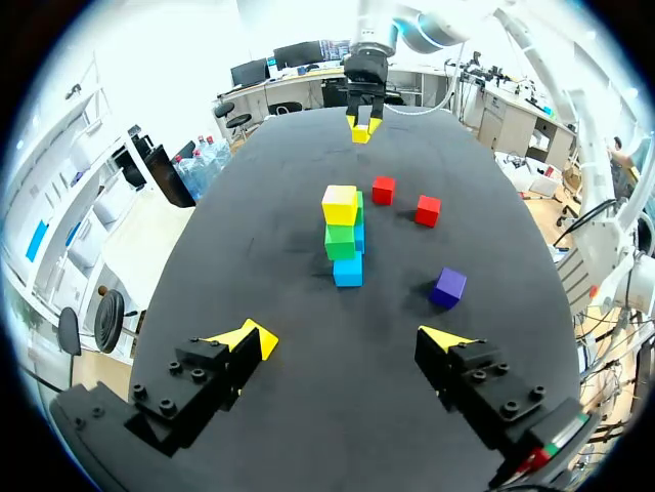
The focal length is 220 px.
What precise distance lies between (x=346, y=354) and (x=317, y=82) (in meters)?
3.209

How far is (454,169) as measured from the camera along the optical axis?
0.370 m

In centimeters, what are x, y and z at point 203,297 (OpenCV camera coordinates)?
(-19.2, 6.7, 26.0)

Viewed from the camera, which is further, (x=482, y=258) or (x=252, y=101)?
(x=252, y=101)

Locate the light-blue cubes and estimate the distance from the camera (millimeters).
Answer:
(348, 271), 228 millimeters

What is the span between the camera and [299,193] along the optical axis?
365 mm

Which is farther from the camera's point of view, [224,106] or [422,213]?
[224,106]

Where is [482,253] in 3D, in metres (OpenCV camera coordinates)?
(0.203, 0.004, 0.252)

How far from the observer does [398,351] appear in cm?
19.9

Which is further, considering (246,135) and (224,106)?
(246,135)

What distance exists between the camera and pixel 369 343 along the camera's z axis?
20.7 cm

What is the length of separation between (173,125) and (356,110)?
2.281 m

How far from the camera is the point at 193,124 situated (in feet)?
5.716

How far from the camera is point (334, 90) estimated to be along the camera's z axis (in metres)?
1.952

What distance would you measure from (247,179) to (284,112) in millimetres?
1482

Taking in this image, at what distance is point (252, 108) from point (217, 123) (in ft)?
2.605

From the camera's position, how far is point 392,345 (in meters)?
0.203

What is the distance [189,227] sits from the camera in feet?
1.175
